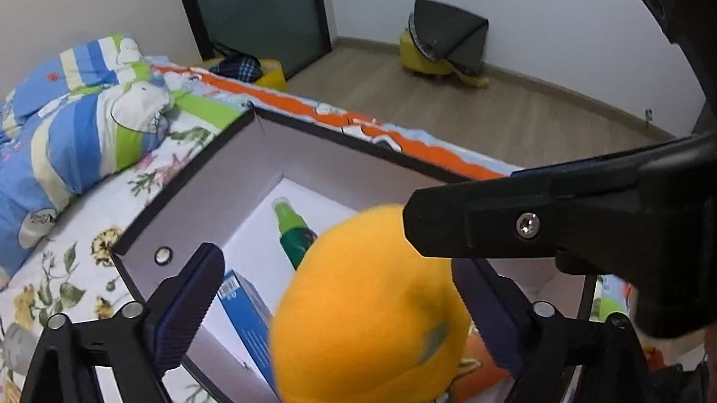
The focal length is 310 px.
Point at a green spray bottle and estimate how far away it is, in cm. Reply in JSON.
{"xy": [291, 233], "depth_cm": 26.5}
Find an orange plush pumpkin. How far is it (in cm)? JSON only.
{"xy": [366, 328], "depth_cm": 11.3}
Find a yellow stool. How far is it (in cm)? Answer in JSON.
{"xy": [421, 61], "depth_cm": 143.6}
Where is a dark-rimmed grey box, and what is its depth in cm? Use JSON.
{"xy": [262, 168], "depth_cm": 33.8}
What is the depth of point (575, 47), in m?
1.067
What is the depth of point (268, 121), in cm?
29.4
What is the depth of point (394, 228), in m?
0.148
